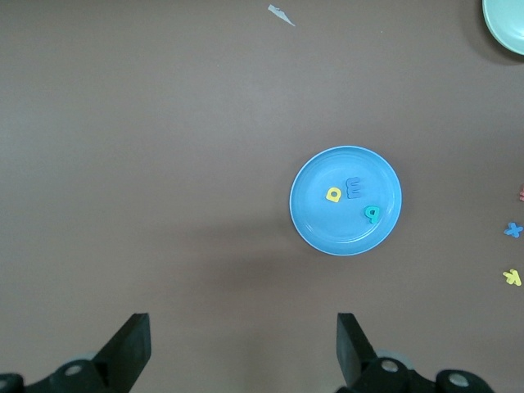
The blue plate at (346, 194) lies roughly 44 centimetres from the fingertips.
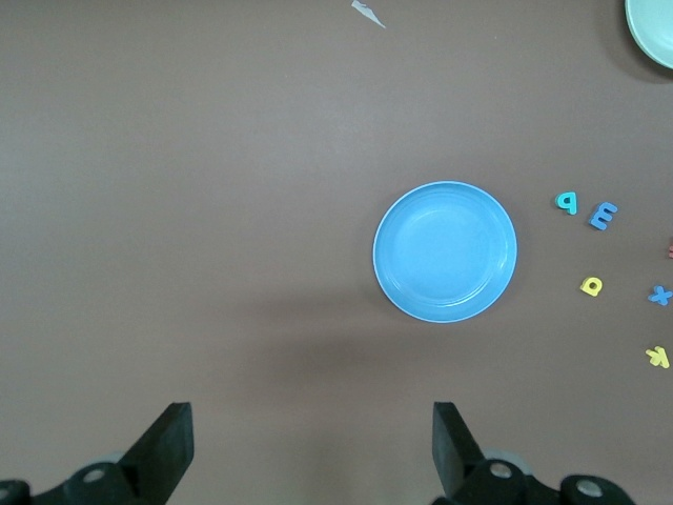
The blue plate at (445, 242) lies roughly 45 centimetres from the fingertips.
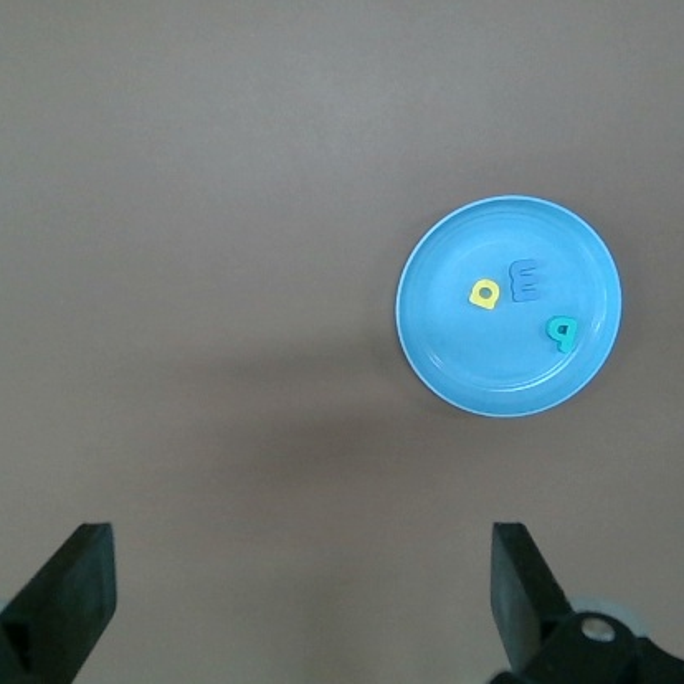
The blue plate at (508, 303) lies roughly 44 centimetres from the fingertips.
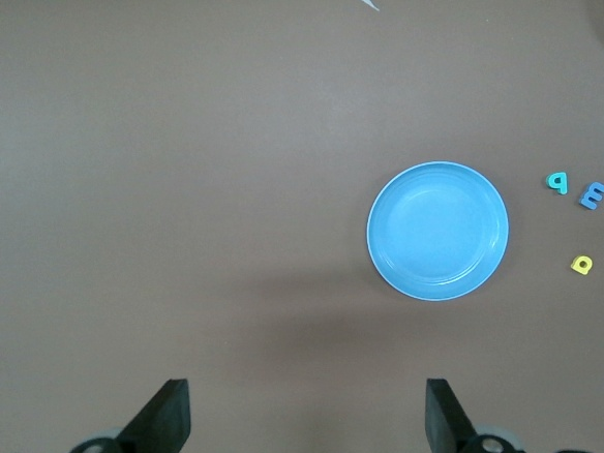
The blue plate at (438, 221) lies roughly 45 centimetres from the fingertips.
